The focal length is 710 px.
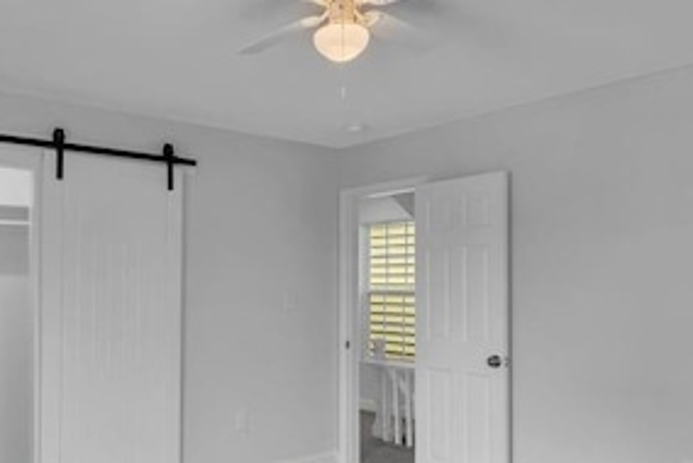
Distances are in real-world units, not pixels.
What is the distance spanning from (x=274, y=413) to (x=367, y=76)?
2390 millimetres

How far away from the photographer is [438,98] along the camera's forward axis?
4165 mm

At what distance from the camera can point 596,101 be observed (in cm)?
405

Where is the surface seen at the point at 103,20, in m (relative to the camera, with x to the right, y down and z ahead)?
(-0.98, -0.84, 2.80)

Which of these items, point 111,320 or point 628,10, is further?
point 111,320

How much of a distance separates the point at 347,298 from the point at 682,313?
2213 mm

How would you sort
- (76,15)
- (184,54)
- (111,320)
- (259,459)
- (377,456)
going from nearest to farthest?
(76,15) < (184,54) < (111,320) < (259,459) < (377,456)

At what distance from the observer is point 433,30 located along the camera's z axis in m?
3.10

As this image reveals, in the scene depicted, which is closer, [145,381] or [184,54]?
[184,54]

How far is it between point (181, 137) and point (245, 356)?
4.91 feet

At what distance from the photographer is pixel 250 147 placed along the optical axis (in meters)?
4.79

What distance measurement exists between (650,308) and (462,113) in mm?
1546

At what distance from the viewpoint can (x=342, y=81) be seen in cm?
376

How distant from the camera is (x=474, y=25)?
307 cm

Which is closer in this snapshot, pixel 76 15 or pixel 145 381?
pixel 76 15

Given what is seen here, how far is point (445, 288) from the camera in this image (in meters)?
4.62

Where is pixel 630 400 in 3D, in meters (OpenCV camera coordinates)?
(1.41, 0.88, 3.83)

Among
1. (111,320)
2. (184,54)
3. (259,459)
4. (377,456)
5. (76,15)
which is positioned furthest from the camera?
(377,456)

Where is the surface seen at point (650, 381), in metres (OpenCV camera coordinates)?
(1.47, 0.76, 3.77)

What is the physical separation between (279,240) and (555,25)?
241 cm

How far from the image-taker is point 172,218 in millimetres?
4288

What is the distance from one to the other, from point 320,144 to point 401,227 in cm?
251

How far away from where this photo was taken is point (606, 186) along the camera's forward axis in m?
4.01
